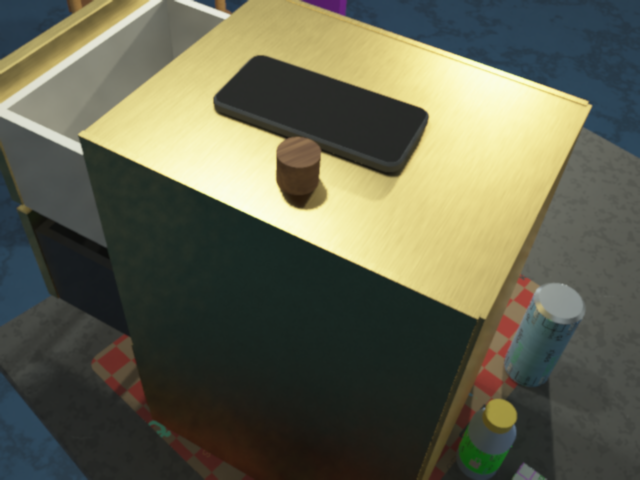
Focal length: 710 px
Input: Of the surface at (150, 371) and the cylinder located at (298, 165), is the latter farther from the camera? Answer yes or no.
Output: no
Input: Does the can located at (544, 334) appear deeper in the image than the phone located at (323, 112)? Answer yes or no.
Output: yes
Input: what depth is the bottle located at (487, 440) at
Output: 69 centimetres
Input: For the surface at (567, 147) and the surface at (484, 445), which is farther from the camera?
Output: the surface at (484, 445)
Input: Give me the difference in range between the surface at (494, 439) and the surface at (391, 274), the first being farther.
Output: 28 centimetres
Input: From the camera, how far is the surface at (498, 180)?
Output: 46 centimetres
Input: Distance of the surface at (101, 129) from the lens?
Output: 47 centimetres
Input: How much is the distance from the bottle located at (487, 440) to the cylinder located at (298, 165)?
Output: 39 centimetres
